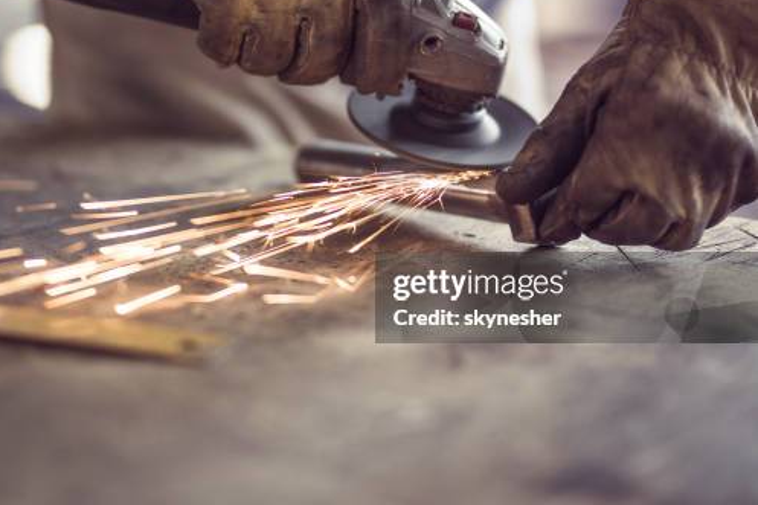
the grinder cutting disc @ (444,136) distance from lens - 1.09 m.
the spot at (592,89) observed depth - 0.99 m.
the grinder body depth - 1.10 m.
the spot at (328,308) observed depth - 0.96 m.
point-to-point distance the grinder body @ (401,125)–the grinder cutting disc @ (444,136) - 0.03 m.
